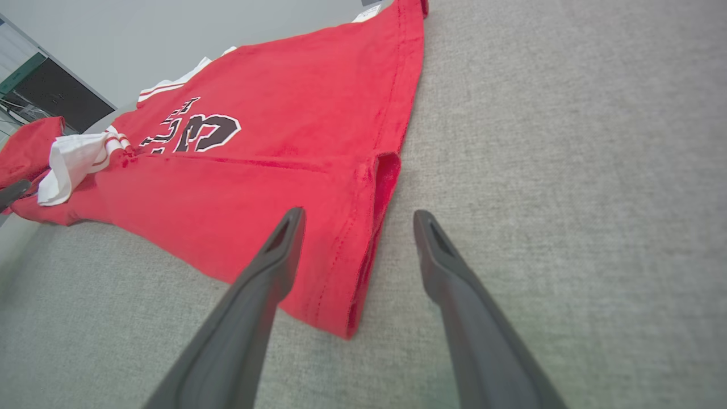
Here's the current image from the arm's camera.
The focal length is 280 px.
Could you estimate how far the point at <362, 33> is from the camera? Say it as you would aloud.
Answer: Nine inches
what is the distance from camera to the point at <90, 206> minus the distance to the point at <311, 135>
Say it as you would aloud.
Answer: Two inches
which is nearer, the point at <208, 162> or the point at <257, 65>
Answer: The point at <208, 162>
Which object has the greater depth, the point at <195, 186> or the point at <83, 190>?
Answer: The point at <83, 190>
